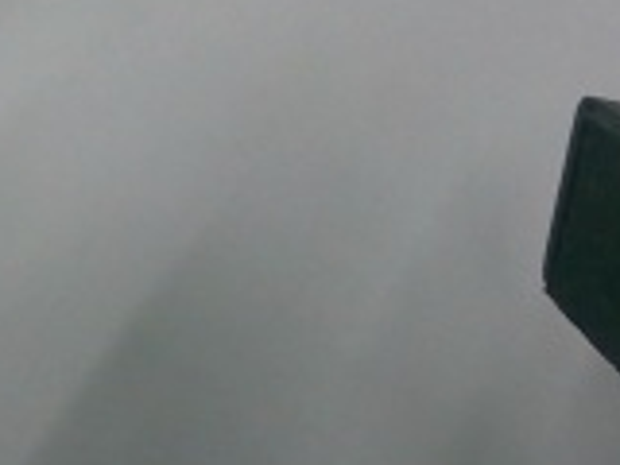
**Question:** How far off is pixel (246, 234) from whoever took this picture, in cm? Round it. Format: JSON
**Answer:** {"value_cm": 13}

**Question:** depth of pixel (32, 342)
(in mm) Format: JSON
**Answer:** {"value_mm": 125}

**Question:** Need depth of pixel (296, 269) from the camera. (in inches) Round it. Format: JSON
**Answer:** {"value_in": 5}

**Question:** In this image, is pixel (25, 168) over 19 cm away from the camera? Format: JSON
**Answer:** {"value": false}

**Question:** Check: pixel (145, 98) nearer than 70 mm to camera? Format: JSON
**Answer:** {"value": false}

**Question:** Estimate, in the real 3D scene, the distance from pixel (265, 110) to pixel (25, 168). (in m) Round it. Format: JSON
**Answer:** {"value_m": 0.04}

